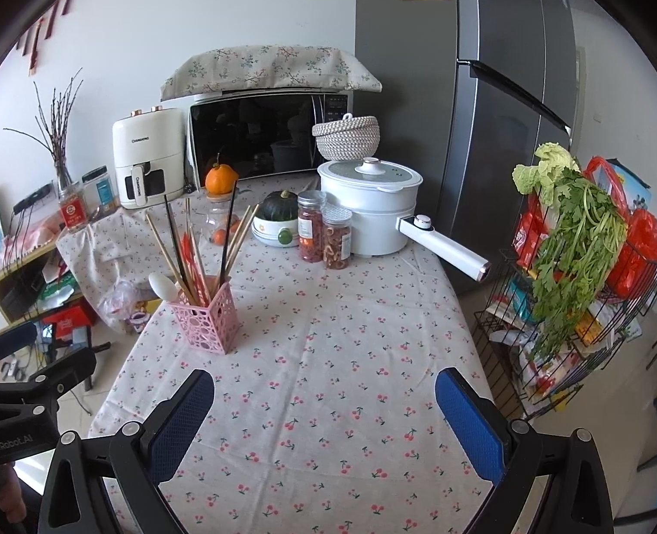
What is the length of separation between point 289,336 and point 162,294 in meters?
0.207

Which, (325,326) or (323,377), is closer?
(323,377)

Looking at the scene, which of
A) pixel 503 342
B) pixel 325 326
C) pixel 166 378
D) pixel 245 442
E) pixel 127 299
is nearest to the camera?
pixel 245 442

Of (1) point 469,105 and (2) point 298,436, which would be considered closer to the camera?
(2) point 298,436

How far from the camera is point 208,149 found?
60.8 centimetres

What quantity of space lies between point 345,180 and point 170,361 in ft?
1.473

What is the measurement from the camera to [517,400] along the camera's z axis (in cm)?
39.0

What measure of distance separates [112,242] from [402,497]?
900 millimetres

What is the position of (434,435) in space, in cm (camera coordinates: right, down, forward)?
(13.4, 20.6, 26.5)

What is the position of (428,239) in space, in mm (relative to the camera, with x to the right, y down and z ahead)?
(191, -55, 486)

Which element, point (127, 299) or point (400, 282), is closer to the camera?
point (400, 282)

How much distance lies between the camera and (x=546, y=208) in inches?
13.34

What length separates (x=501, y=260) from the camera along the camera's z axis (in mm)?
937

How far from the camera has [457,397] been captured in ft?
0.271

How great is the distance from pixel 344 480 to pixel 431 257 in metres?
0.517

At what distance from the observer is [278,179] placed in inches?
30.85

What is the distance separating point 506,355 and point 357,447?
1.396 feet

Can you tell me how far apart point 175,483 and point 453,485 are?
330 millimetres

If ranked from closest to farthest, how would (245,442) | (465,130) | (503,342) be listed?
1. (245,442)
2. (503,342)
3. (465,130)

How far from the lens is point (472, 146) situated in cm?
55.8

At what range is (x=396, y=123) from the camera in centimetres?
77.0

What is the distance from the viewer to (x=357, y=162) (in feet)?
2.096

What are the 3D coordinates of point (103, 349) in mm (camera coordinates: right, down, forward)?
(-758, 252, 625)
